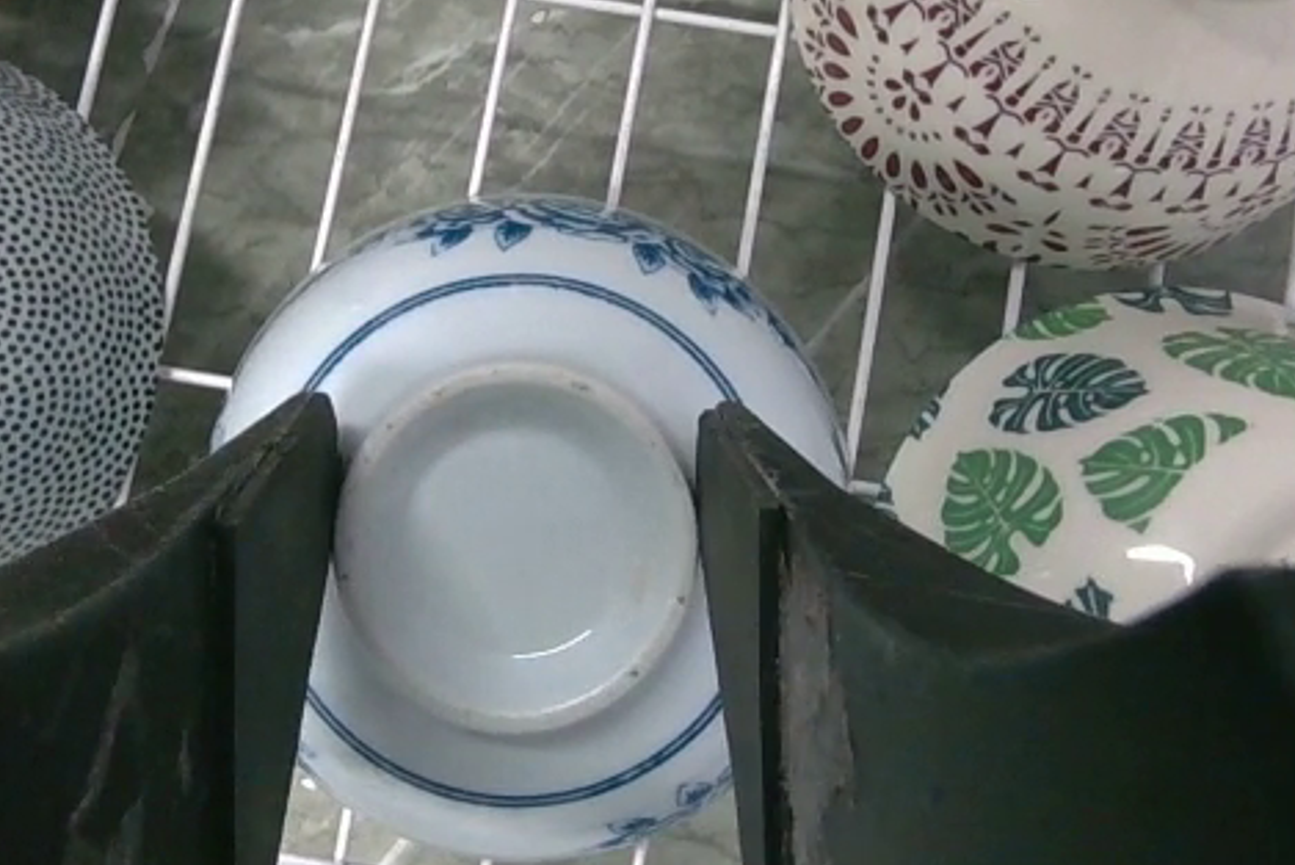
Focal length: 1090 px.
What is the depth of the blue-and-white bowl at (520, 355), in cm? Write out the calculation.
Physical size ≈ 9.5 cm
Edge pixels: (466, 205), (635, 838)
Apparent size = sqrt((635 - 466)^2 + (838 - 205)^2) = 655 px
Distance = focal length * physical size / apparent size = 1090 * 9.5 / 655 = 15.8 cm
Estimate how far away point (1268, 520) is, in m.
0.152
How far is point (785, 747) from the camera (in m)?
0.090
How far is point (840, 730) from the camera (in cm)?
7.1
